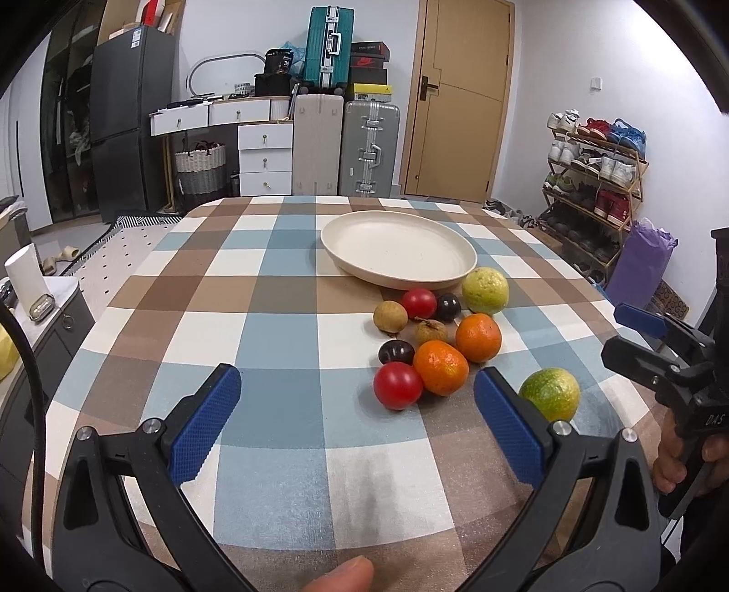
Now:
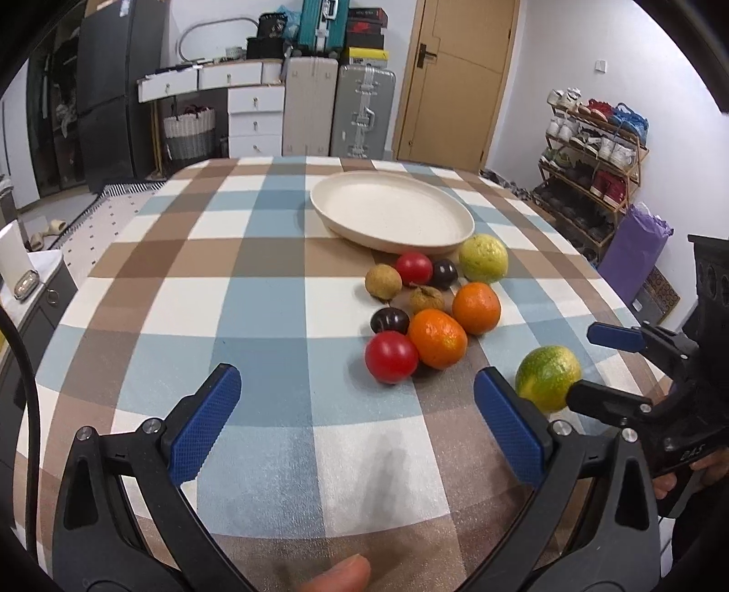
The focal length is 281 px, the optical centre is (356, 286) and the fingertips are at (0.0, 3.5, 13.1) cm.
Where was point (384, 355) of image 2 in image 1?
[391, 383]
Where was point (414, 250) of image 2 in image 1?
[419, 286]
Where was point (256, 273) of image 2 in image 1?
[271, 310]
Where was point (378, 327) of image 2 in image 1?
[386, 358]
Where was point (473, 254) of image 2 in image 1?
[474, 287]
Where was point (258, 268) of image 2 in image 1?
[273, 305]
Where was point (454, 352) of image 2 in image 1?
[456, 379]
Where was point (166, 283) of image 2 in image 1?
[185, 317]
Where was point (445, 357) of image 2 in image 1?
[447, 384]
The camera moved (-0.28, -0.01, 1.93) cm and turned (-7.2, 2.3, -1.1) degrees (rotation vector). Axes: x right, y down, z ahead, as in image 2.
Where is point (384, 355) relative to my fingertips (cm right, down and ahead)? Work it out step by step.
Same point in image 1: (391, 383)
Lens distortion: too large to triangulate
Estimated depth ≈ 18.4 cm
Right of the camera = (x - centre x) · depth / focal length = (384 - 356) · 18.4 / 281 = 1.8 cm
Down from the camera = (y - centre y) · depth / focal length = (355 - 286) · 18.4 / 281 = 4.5 cm
Offset = (right, down, depth) - fingertips = (1.8, 4.5, 18.4) - (0.0, 3.5, 13.1) = (1.8, 1.0, 5.3) cm
Would closing now pinch that exact spot? no
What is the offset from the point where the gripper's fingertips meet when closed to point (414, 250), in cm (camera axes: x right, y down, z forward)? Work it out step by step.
Same point in image 1: (419, 286)
Lens distortion: small
Without the rotation = (419, 286) rotated by (7.2, -2.3, 1.1) degrees = (408, 252)
Parallax in x = 408 - 414 = -6 px, too small to triangulate
Estimated depth ≈ 30.1 cm
Right of the camera = (x - centre x) · depth / focal length = (414 - 356) · 30.1 / 281 = 6.2 cm
Down from the camera = (y - centre y) · depth / focal length = (250 - 286) · 30.1 / 281 = -3.9 cm
Offset = (right, down, depth) - fingertips = (6.2, -3.9, 30.1) - (0.0, 3.5, 13.1) = (6.2, -7.4, 17.0) cm
Would closing now pinch that exact spot? no
